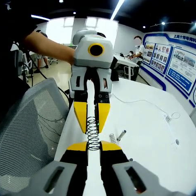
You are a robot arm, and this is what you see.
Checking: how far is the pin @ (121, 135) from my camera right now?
0.265 m
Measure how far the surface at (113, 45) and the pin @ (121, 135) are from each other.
4.673 m
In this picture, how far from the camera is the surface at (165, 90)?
2.144 m
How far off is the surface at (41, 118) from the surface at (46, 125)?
0.034 m
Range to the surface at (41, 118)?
0.241 m
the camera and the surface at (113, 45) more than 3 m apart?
Yes
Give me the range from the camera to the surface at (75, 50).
0.139 m
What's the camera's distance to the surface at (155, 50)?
2.600 m
